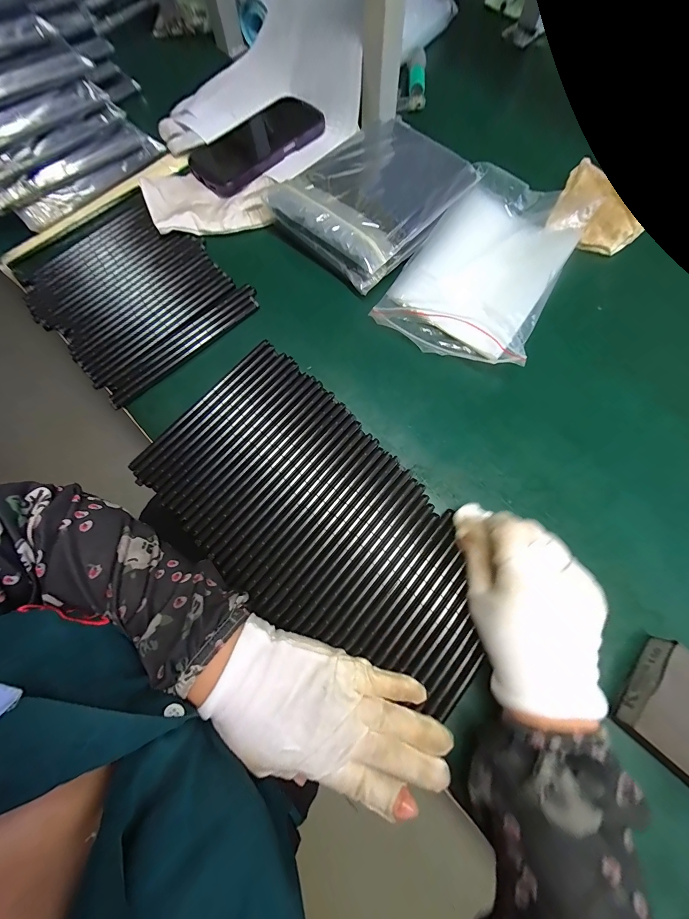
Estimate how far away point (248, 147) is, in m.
0.40
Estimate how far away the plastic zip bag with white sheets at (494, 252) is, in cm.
33.8
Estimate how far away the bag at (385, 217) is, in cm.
35.9
